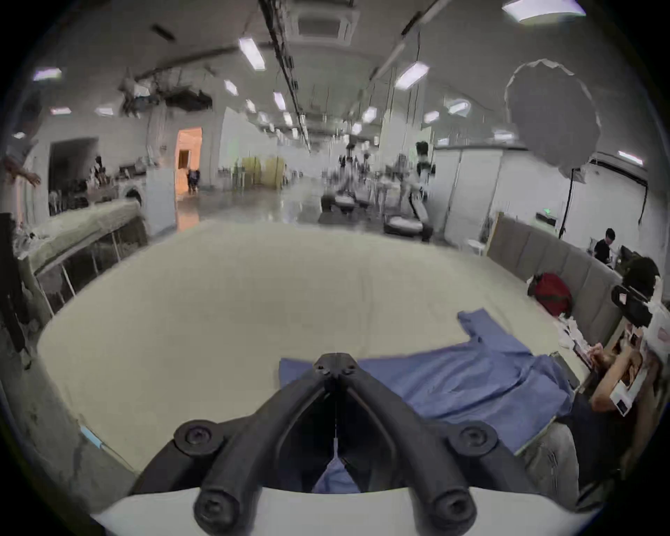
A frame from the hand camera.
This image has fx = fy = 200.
- Distance between the point at x=350, y=330 and the shirt near x=471, y=384 please
Measure in cm.
- 27.5 cm
- Has the sheet near x=216, y=309 got more than 23 cm of space between it and the camera? Return a boolean.
- true
- how far is the point at x=370, y=350 from the sheet near x=216, y=309 in real life
Measure in cm.
- 33.6 cm
- What's the 3D distance the point at x=175, y=207 to the point at x=195, y=413? Measure in cm.
- 293.0 cm
